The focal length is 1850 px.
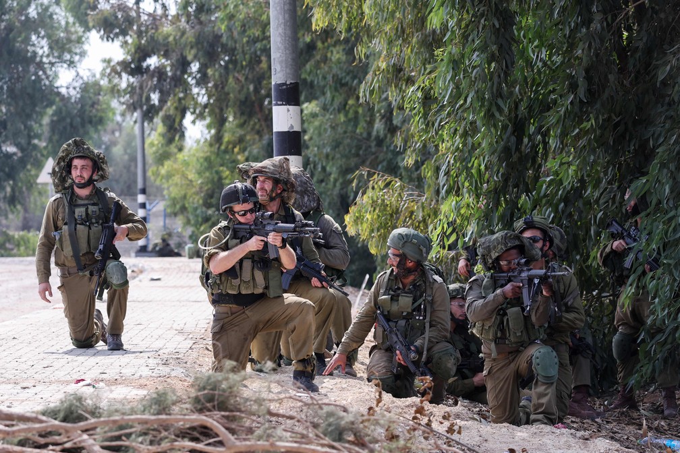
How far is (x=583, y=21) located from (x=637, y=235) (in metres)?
1.92

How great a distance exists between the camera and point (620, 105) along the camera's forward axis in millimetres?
15391

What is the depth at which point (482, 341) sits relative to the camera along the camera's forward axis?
48.9 feet

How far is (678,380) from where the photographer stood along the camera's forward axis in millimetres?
16094

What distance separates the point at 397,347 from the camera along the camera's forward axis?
14750 mm

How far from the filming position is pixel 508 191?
1711cm

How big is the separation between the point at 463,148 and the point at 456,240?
7.01m

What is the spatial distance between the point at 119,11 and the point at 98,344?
38.8 meters

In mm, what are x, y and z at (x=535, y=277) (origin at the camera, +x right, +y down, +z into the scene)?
(1468, 381, 13867)

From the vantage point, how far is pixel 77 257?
666 inches

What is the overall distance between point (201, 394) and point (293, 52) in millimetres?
8824

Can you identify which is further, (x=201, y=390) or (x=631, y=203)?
(x=631, y=203)

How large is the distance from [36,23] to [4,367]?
2598 inches

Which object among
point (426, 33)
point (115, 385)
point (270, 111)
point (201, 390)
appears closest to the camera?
point (201, 390)

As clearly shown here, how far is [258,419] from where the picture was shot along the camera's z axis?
8.59m

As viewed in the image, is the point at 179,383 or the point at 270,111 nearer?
the point at 179,383

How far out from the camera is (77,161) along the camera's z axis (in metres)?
16.8

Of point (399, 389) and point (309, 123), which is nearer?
point (399, 389)

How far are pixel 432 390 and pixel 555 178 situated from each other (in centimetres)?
248

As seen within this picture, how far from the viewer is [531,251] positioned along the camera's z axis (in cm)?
1445

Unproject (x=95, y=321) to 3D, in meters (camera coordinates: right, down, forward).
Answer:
(-2.39, 0.93, 18.06)

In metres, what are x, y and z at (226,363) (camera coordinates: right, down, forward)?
(-0.55, 0.66, 8.98)

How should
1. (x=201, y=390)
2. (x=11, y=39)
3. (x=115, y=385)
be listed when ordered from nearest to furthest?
(x=201, y=390)
(x=115, y=385)
(x=11, y=39)
